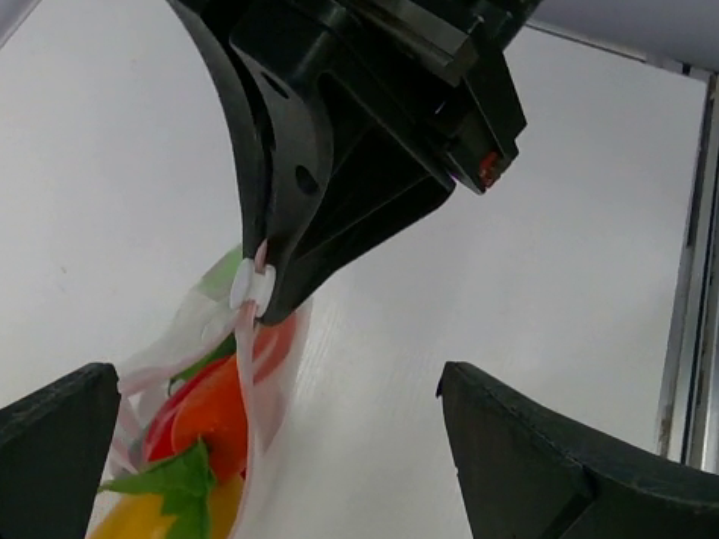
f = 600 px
- Check the distance from my fingertips to the small white slider @ (x=254, y=287).
- Approx. 3.9 cm
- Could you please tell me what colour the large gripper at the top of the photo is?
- Black
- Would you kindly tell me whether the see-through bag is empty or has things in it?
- It has things in it
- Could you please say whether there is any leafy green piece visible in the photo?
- Yes, there is
